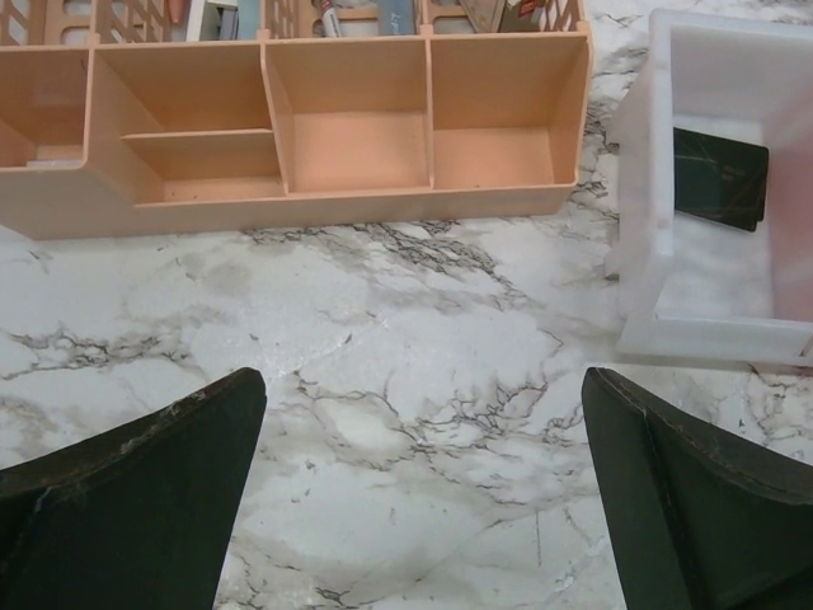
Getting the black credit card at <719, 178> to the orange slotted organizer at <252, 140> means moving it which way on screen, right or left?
left
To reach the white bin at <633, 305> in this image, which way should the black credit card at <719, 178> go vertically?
down
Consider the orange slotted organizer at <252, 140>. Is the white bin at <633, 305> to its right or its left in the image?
right
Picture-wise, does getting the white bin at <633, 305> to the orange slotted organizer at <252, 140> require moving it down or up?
up
